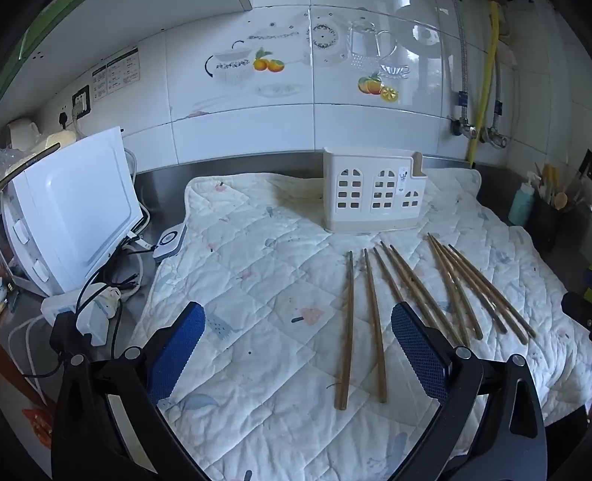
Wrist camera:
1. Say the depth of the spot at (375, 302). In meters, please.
0.268 meters
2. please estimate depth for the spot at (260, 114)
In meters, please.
0.445 meters
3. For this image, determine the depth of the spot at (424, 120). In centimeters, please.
45.0 centimeters
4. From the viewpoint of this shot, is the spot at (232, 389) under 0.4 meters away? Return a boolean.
true
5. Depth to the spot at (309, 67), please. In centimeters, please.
38.7 centimeters
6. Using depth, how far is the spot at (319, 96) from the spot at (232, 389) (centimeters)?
52.9 centimeters
